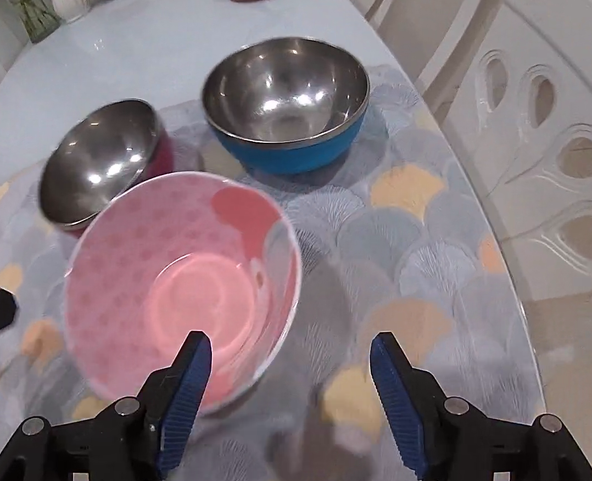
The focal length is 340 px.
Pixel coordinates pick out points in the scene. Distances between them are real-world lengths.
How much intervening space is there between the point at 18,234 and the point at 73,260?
196 mm

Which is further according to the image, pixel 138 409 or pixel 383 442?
pixel 383 442

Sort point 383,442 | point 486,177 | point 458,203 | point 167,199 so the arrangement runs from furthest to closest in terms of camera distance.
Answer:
point 486,177
point 458,203
point 167,199
point 383,442

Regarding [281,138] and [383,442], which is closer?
[383,442]

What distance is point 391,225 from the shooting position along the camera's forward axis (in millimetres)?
232

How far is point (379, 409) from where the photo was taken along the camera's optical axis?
0.182 m

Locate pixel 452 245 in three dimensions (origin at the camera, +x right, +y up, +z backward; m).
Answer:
(0.111, -0.003, -0.221)

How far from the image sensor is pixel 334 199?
0.807 ft

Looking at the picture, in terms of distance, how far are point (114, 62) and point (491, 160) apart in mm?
523

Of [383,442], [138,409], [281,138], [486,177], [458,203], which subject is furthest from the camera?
[486,177]

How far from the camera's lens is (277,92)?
0.261m

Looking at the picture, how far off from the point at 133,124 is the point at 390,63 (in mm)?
268

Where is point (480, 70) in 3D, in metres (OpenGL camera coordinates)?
(0.198, 0.184, -0.289)

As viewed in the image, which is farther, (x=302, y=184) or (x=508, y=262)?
(x=508, y=262)

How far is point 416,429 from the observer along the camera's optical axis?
69mm

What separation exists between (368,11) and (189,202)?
503 millimetres

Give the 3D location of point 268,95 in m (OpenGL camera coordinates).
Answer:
(-0.022, 0.120, -0.261)

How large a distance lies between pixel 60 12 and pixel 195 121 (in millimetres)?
711

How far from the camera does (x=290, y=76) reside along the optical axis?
25.3 cm

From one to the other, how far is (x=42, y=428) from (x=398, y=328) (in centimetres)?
19.4

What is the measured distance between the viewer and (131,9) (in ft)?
1.694

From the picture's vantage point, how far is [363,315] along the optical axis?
20.8cm

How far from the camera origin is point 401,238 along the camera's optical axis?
0.227 meters
